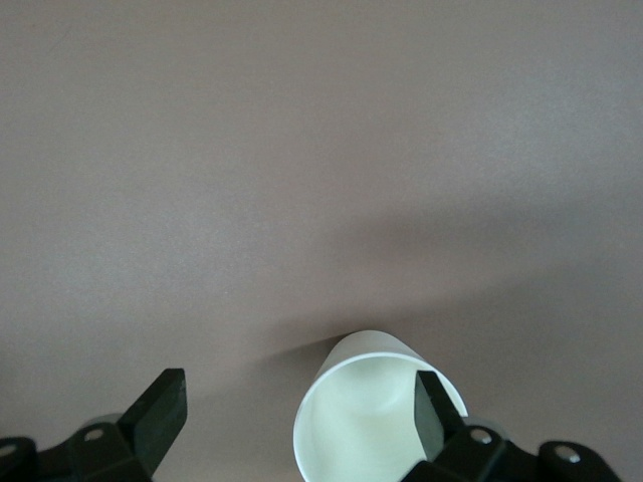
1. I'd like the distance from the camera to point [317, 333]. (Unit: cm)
25.2 centimetres.
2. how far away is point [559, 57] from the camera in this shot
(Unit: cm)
24.7 centimetres.
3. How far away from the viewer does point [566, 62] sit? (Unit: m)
0.247 metres.
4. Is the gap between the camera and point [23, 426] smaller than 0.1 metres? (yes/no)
No.
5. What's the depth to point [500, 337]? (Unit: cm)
25.0 centimetres.
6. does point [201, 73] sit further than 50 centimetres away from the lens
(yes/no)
No.
